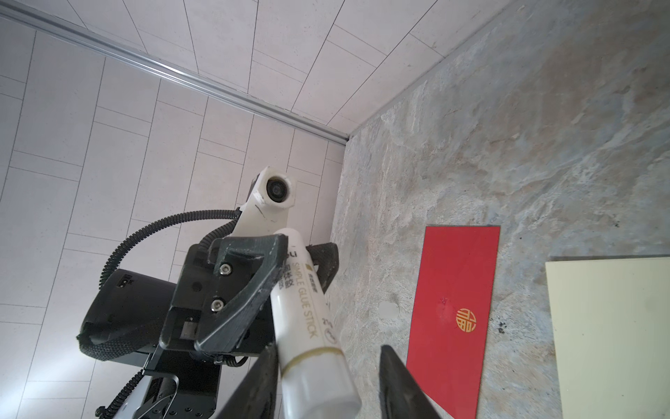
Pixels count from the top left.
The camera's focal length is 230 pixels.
> Going to the gold emblem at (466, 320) and then back again, does the gripper move rightward first, in the camera's view?
1: yes 2: no
1
> Would the centre of the photo get closer to the gold emblem if the gold emblem were nudged slightly leftward?
1: no 2: yes
2
> After mirroring the image top-to-bottom, on which side of the gripper, left or right, would the red envelope sit?
1: left 2: right
2
